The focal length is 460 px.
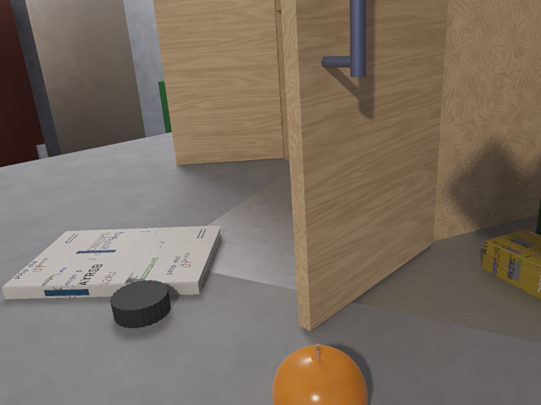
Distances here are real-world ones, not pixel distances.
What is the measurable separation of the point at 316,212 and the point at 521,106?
0.33 meters

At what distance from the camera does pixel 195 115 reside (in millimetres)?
924

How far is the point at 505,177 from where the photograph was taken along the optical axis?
57.0 cm

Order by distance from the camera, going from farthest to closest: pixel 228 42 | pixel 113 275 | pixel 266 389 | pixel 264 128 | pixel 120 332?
pixel 264 128
pixel 228 42
pixel 113 275
pixel 120 332
pixel 266 389

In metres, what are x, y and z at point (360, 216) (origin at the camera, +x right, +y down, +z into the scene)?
(0.083, 0.013, 0.426)

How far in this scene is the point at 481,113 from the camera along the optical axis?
0.53m

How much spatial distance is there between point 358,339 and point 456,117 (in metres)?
0.28

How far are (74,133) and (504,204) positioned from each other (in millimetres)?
1775

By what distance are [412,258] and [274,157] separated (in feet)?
1.58

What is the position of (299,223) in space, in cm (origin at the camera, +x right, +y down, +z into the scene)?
(2.4, 1.7, 37.6)

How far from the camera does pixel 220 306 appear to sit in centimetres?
45.9

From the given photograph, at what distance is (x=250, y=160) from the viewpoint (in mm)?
958

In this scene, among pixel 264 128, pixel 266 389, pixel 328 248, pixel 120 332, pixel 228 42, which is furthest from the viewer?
pixel 264 128

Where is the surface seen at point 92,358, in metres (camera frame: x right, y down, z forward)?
(-0.153, 0.134, 0.398)

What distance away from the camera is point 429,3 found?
0.43 metres

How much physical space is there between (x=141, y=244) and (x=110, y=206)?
21.3 centimetres

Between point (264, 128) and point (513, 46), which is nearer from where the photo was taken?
point (513, 46)

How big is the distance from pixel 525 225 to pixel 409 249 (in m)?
0.19

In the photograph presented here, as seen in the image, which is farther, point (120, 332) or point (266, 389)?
point (120, 332)

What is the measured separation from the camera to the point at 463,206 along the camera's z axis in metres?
0.56

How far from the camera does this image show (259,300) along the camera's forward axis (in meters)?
0.47

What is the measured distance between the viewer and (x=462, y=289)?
459mm

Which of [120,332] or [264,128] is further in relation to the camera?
[264,128]
